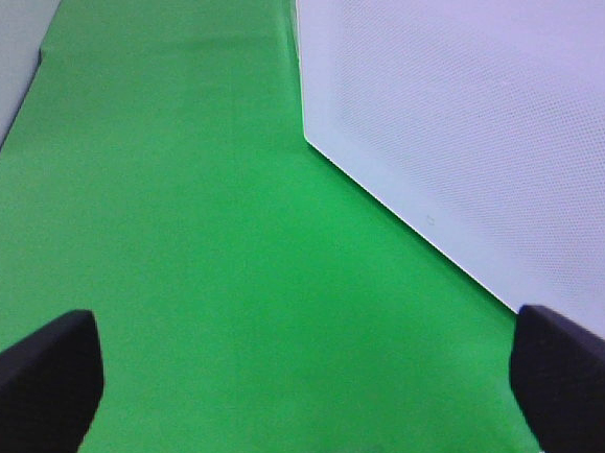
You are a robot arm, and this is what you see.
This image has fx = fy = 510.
(1) Camera distance of the white dotted panel near (x=476, y=141)? [cm]
Solution: It's roughly 34.1 centimetres from the lens.
(2) What's the camera's distance to the spot at (x=543, y=265)? [cm]
Solution: About 34.7 centimetres from the camera.
(3) Pick the farther one: the spot at (x=62, y=18) or the spot at (x=167, y=429).
Solution: the spot at (x=62, y=18)
(4) Looking at this photo, what's the depth of the spot at (x=549, y=375)? [cm]
Solution: The depth is 10.6 centimetres.
